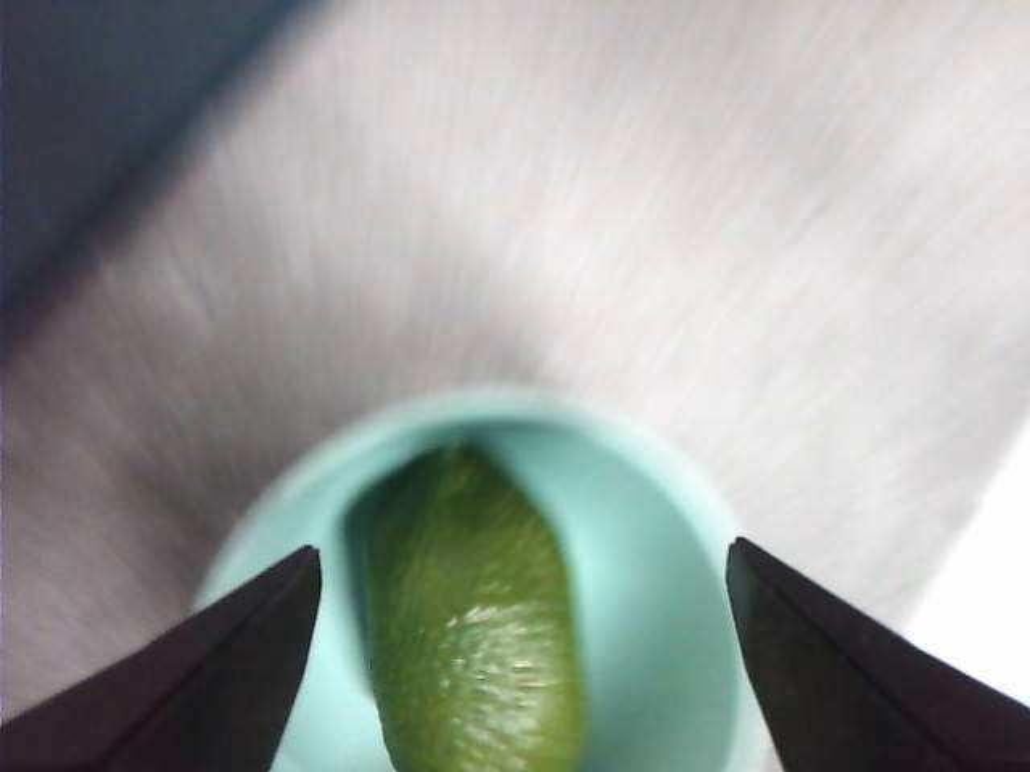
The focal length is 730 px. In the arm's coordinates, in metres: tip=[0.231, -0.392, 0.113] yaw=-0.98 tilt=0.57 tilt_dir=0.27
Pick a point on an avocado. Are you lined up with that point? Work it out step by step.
Avocado: pixel (475, 645)
Spot straight below the gripper: (495, 551)
Gap right in the image ~ -0.005 m
Gap up in the image ~ -0.020 m
Image right, in the arm's axes = (cos(yaw), sin(yaw)) = (cos(-0.98), sin(-0.98)) = (0.557, -0.830)
Image up, in the arm's axes = (-sin(yaw), cos(yaw)) = (0.830, 0.557)
Move = gap right * image right + gap up * image up = -0.005 * (0.557, -0.830) + (-0.020) * (0.830, 0.557) = (-0.019, -0.007) m
New position = tip + move = (0.231, -0.392) + (-0.019, -0.007) = (0.212, -0.399) m
Length of the move = sqrt((-0.019)**2 + (-0.007)**2) = 0.02025 m
Lined up (within 0.02 m)? 0.02025 >= 0.02, so no
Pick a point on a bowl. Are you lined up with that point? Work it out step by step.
Bowl: pixel (644, 533)
Spot straight below the gripper: (495, 551)
Gap right in the image ~ 0.038 m
Gap up in the image ~ 0.003 m
Image right, in the arm's axes = (cos(yaw), sin(yaw)) = (cos(-0.98), sin(-0.98)) = (0.557, -0.830)
Image up, in the arm's axes = (-sin(yaw), cos(yaw)) = (0.830, 0.557)
Move = gap right * image right + gap up * image up = 0.038 * (0.557, -0.830) + 0.003 * (0.830, 0.557) = (0.024, -0.030) m
New position = tip + move = (0.231, -0.392) + (0.024, -0.030) = (0.255, -0.422) m
Length of the move = sqrt(0.024**2 + (-0.030)**2) = 0.038 m
Lined up (within 0.02 m)? 0.038 >= 0.02, so no
